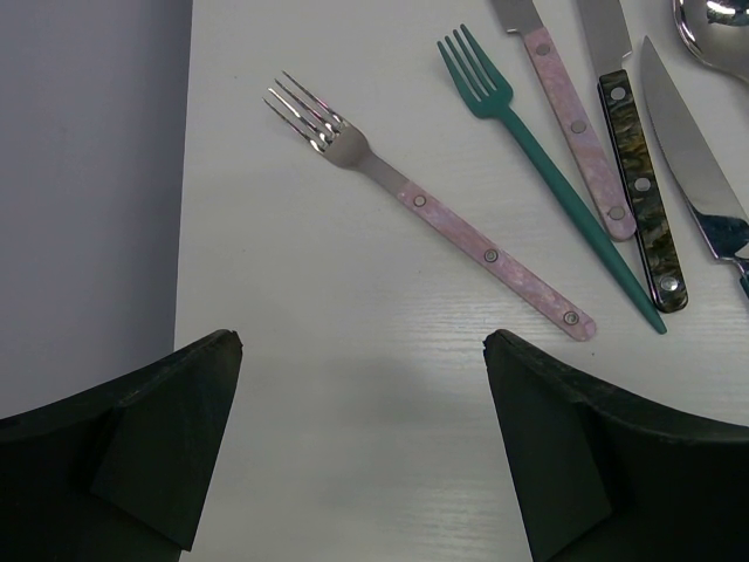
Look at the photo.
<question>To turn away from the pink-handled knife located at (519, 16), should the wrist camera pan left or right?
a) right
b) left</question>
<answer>b)</answer>
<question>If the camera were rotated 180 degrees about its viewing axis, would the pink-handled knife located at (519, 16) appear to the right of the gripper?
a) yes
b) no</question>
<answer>b)</answer>
